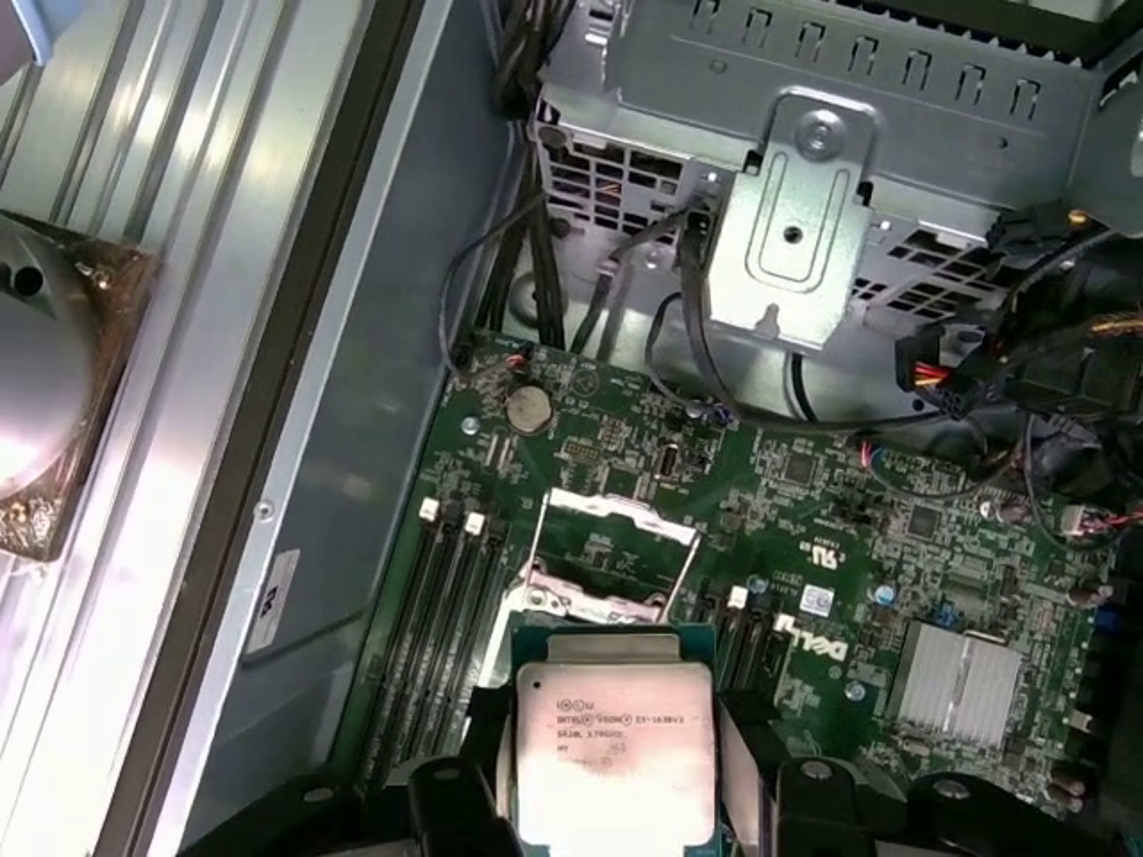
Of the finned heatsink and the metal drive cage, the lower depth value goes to the metal drive cage.
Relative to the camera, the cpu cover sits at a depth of 31.3 cm.
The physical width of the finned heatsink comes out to 4.8 cm.
